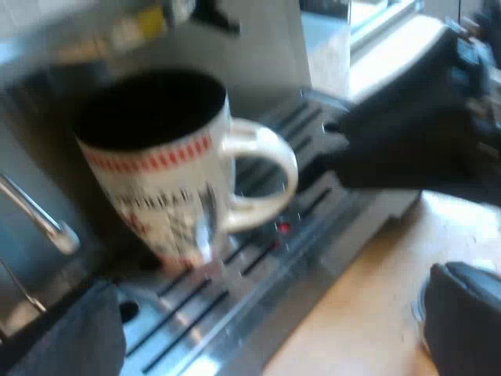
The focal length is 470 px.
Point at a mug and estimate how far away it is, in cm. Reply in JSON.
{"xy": [168, 176], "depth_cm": 23.4}
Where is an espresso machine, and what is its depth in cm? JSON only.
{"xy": [266, 47], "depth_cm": 38.5}
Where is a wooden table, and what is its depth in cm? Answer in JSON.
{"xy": [368, 312], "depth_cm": 32.8}
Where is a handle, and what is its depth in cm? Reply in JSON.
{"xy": [270, 176], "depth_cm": 35.7}
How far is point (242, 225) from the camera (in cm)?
28.8
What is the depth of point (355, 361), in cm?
30.3
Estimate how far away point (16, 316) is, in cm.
29.2
